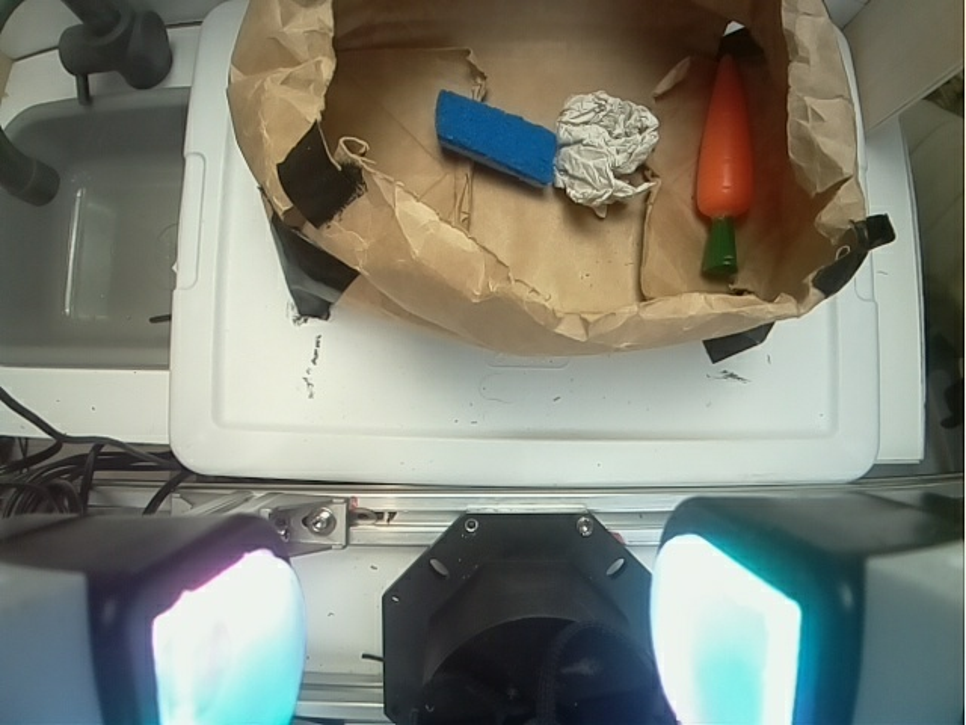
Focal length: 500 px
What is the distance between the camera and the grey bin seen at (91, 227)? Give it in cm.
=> 36.9 cm
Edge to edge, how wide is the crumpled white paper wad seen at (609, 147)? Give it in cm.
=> 4.5 cm
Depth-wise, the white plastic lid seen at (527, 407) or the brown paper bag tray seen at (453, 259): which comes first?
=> the brown paper bag tray
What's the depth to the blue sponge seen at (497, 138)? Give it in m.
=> 0.265 m
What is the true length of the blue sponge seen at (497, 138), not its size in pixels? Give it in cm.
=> 7.0 cm
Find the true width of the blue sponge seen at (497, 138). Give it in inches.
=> 1.2 in
